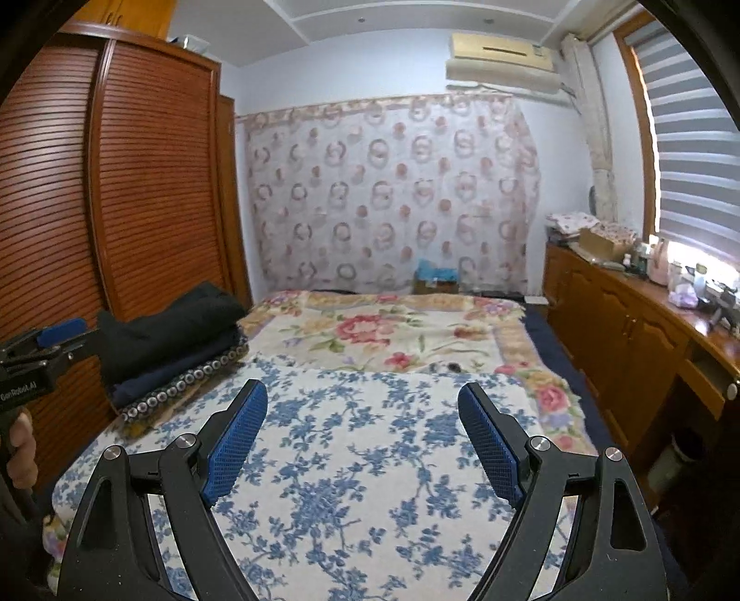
**Question:** Please estimate how far the spot at pixel (289, 380) lies from the pink-flowered blanket @ (379, 333). Use a full sentence.
**Answer:** The distance of the spot at pixel (289, 380) from the pink-flowered blanket @ (379, 333) is about 0.75 m.

**Question:** does the pink-flowered blanket @ (379, 333) sit further than 0.5 m away from the lens
**Answer:** Yes.

**Question:** What's the distance to the black garment @ (171, 324) from the camera position? Use a full sentence.
**Answer:** The range from the camera to the black garment @ (171, 324) is 0.41 m.

**Question:** Determine whether the spot at pixel (524, 206) or the spot at pixel (200, 364) is closer to the camera. Use a full sentence.
**Answer:** Comparing the spot at pixel (524, 206) and the spot at pixel (200, 364), the smaller distance from the camera belongs to the spot at pixel (200, 364).

